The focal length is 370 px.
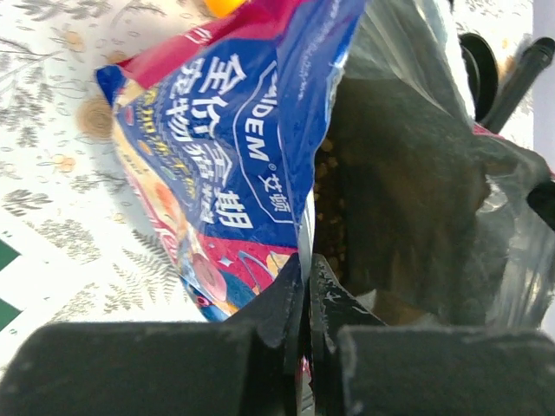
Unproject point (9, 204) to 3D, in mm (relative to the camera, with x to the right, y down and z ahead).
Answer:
(-228, -3, 340)

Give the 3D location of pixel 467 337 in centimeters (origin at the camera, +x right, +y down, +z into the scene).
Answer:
(1.7, 1.1, 3.1)

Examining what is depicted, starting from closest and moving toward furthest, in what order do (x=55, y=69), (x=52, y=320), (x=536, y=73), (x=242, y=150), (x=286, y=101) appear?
(x=286, y=101), (x=242, y=150), (x=55, y=69), (x=52, y=320), (x=536, y=73)

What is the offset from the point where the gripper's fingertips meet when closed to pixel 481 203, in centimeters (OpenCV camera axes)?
(8.2, -2.3, 1.5)

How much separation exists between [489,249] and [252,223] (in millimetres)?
113

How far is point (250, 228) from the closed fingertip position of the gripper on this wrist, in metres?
0.04

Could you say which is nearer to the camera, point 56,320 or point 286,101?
point 286,101

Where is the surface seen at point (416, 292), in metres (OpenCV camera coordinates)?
(0.077, 0.047, 0.198)

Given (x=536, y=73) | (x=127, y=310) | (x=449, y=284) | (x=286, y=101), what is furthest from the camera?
(x=536, y=73)

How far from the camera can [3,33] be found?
1.065ft

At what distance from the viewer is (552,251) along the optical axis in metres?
0.18

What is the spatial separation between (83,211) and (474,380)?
390mm

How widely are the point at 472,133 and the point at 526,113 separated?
652 mm

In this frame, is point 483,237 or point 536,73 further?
point 536,73

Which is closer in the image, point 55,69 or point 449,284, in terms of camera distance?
point 449,284

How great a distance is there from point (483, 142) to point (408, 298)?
0.308 feet

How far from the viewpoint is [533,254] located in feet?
0.58

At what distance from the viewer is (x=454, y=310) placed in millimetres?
181

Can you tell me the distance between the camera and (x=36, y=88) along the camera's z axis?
33.9cm

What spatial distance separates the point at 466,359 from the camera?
1.18 inches

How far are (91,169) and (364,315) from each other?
348 mm

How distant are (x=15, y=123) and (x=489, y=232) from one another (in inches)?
14.62

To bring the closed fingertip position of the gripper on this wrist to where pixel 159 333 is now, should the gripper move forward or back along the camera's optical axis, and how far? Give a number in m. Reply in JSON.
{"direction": "back", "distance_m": 0.114}

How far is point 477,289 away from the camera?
0.17 meters

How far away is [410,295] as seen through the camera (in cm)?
20.1

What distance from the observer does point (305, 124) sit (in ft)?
0.36

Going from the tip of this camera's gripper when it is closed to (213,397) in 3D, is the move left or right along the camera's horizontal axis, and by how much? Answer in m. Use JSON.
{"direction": "left", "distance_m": 0.017}
